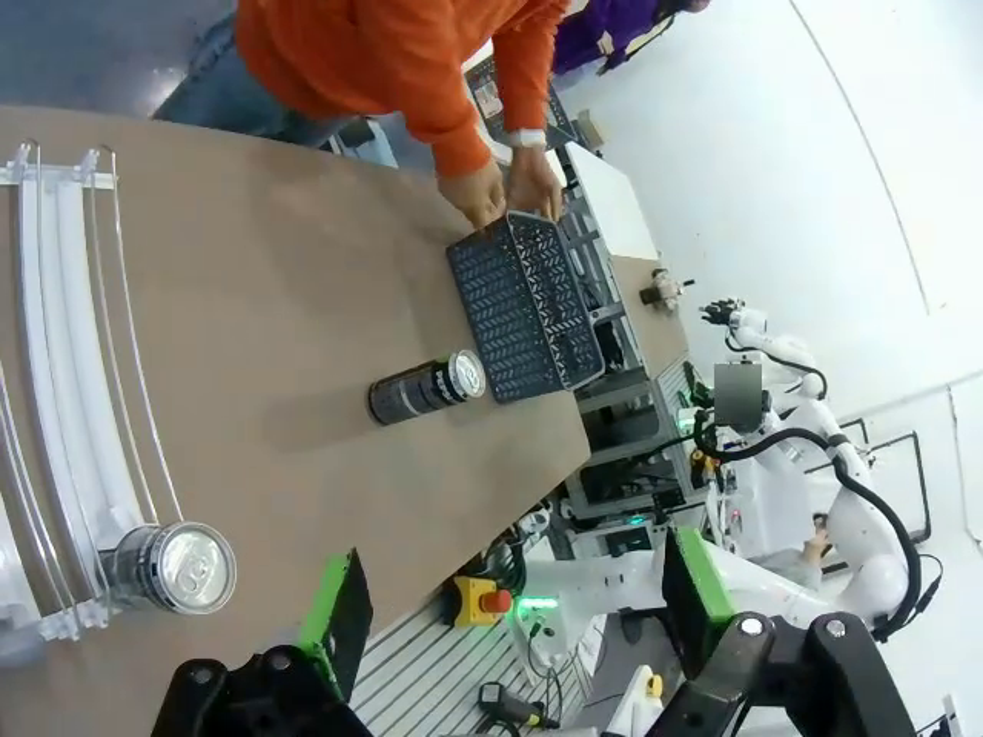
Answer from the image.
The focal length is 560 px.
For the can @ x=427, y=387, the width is 0.05 metres.
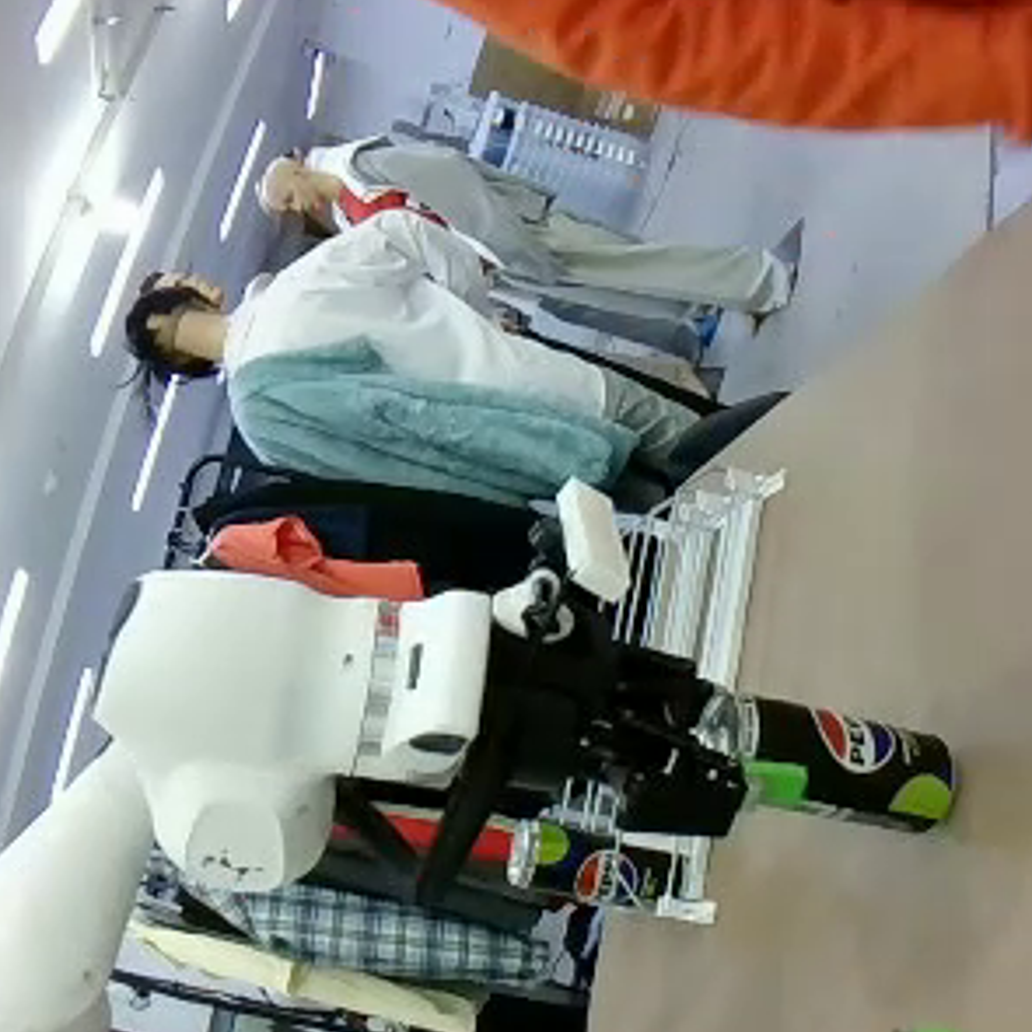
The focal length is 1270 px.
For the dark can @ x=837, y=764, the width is 0.05 metres.
